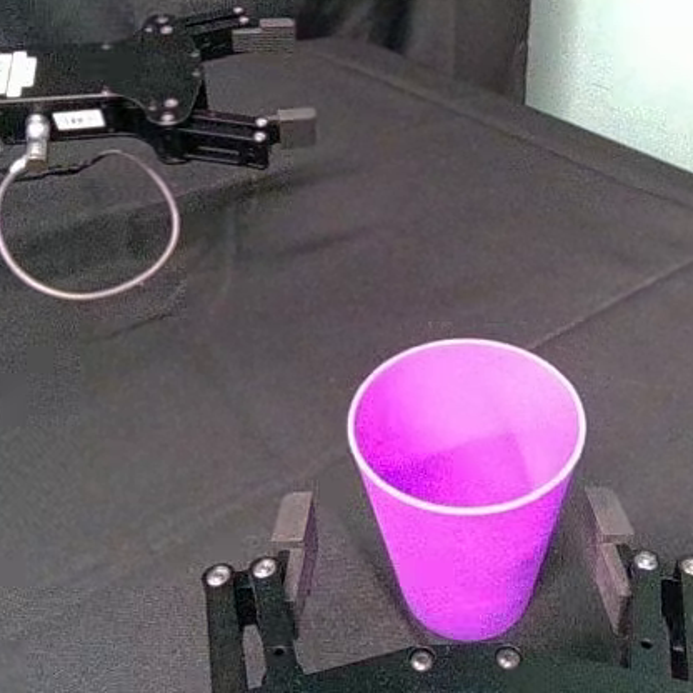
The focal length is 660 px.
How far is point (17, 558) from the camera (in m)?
0.24
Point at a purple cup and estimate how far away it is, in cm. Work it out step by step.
Position in the image: (463, 427)
Edge pixels: (406, 600), (496, 342)
Apparent span = sqrt((496 - 406)^2 + (600 - 342)^2) = 273 px
True span: about 8.7 cm
Distance from the camera = focal length * true span / apparent span = 660 * 8.7 / 273 = 21.0 cm
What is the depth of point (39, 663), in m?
0.21
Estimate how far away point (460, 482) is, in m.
0.23
